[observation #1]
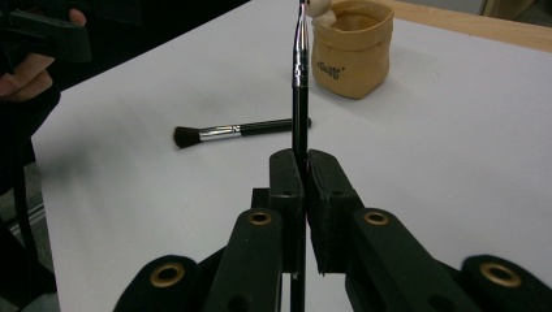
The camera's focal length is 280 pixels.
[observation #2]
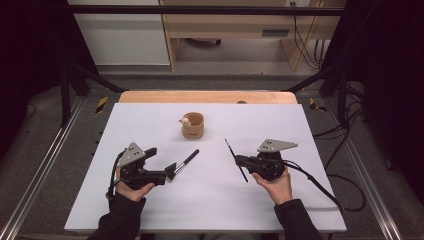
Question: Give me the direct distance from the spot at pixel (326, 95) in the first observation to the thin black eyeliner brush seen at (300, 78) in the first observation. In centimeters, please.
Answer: 25

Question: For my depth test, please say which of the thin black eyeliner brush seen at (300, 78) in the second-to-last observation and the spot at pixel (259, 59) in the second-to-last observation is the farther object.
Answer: spot at pixel (259, 59) in the second-to-last observation

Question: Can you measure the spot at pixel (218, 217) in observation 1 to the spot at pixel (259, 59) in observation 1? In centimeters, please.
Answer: 26

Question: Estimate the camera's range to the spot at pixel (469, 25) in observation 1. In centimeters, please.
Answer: 40

